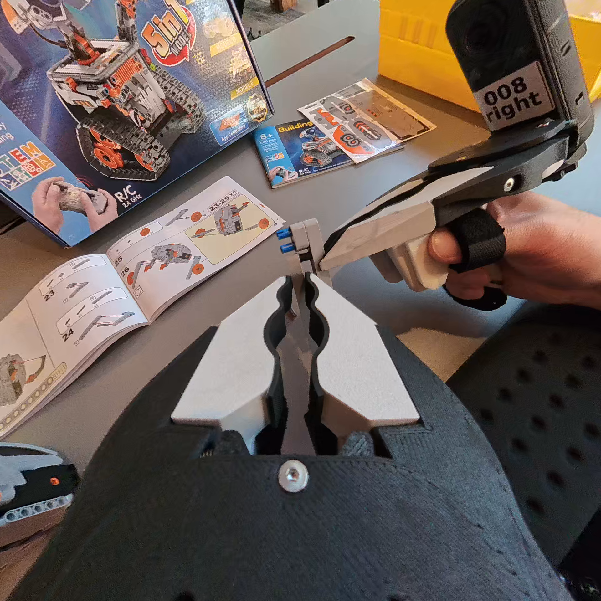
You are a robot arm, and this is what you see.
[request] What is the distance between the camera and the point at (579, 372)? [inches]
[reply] 7.1 inches
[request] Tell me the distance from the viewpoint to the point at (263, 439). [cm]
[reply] 20.2 centimetres
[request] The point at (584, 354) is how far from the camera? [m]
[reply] 0.185 metres
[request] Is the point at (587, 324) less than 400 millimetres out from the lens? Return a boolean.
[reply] true
